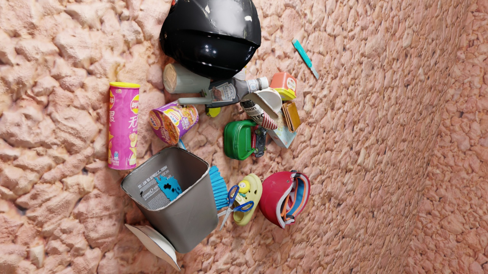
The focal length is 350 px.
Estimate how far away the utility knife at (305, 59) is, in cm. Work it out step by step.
Opposite edges: (293, 39), (318, 78)
Real size across the view ≈ 17.7 cm
Apparent size = sqrt((318 - 293)^2 + (78 - 39)^2) = 46 px
Distance from the camera = focal length * real size / apparent size = 350 * 17.7 / 46 = 134.7 cm
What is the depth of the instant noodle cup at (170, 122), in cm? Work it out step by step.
Opposite edges: (193, 105), (160, 139)
Real size across the view ≈ 12.9 cm
Apparent size = sqrt((193 - 160)^2 + (139 - 105)^2) = 47 px
Distance from the camera = focal length * real size / apparent size = 350 * 12.9 / 47 = 96.1 cm
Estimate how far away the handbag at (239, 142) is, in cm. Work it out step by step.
Opposite edges: (239, 120), (239, 160)
Real size across the view ≈ 13.1 cm
Apparent size = 160 - 120 = 40 px
Distance from the camera = focal length * real size / apparent size = 350 * 13.1 / 40 = 114.6 cm
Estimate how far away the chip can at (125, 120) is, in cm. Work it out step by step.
Opposite edges: (124, 82), (122, 169)
Real size across the view ≈ 21.8 cm
Apparent size = sqrt((124 - 122)^2 + (169 - 82)^2) = 87 px
Distance from the camera = focal length * real size / apparent size = 350 * 21.8 / 87 = 87.7 cm
